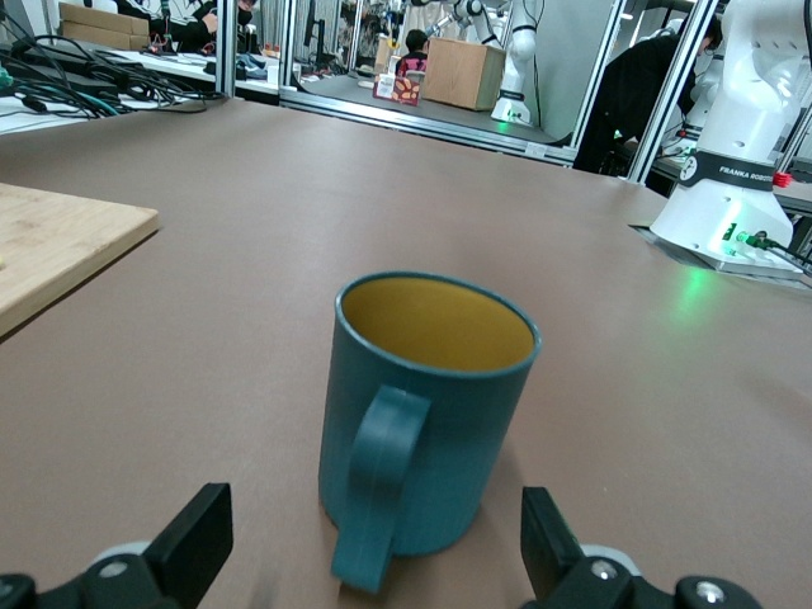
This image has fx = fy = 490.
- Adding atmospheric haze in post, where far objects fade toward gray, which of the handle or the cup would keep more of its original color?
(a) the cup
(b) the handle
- (b) the handle
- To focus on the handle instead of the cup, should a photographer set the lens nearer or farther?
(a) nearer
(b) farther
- (a) nearer
